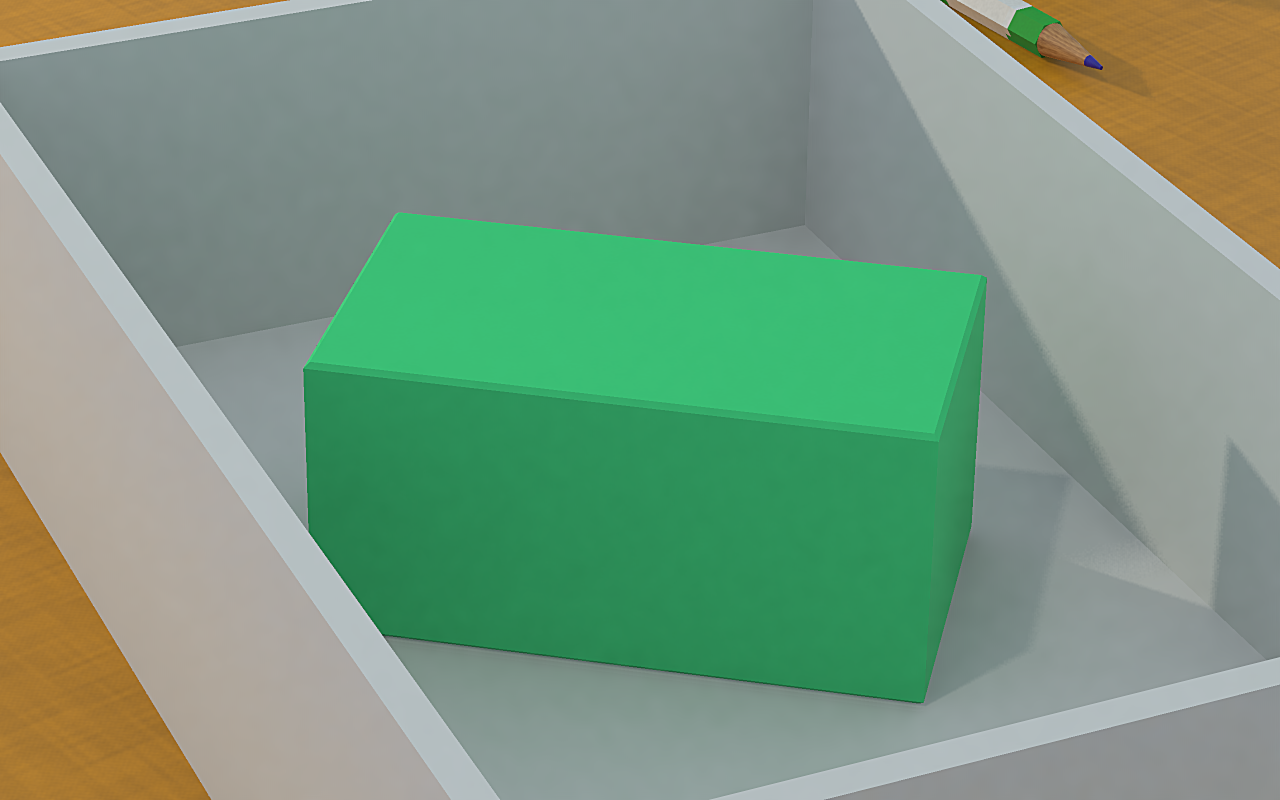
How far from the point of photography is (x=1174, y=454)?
2.476 ft

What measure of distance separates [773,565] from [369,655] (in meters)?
0.129

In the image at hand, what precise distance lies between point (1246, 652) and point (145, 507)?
0.206 metres

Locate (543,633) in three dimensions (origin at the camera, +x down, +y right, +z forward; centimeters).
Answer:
(4.3, -1.8, 73.2)

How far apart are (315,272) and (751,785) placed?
19.4cm

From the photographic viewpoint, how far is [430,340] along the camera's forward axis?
723 millimetres

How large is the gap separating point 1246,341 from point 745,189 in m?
0.185

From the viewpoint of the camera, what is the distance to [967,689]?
72.8 centimetres

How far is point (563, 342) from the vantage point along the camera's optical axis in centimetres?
72.3

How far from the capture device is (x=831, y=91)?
86.5 centimetres

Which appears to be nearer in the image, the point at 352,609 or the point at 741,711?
the point at 352,609

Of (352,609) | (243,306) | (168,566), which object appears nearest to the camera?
(352,609)

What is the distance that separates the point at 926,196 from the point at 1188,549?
11.3 centimetres

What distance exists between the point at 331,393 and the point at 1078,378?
158 mm

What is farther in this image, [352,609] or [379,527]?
[379,527]

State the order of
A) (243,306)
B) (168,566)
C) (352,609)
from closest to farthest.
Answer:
1. (352,609)
2. (168,566)
3. (243,306)

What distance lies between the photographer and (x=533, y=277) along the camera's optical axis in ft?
2.445

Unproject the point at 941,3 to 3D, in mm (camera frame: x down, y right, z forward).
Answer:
(-82, 63, 822)

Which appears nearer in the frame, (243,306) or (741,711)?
(741,711)

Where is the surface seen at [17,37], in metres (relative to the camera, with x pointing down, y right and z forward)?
(-0.090, -0.154, 0.983)

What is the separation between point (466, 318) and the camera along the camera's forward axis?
2.397 feet

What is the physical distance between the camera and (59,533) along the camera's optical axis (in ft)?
2.524

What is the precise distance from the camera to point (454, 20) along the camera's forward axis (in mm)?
830
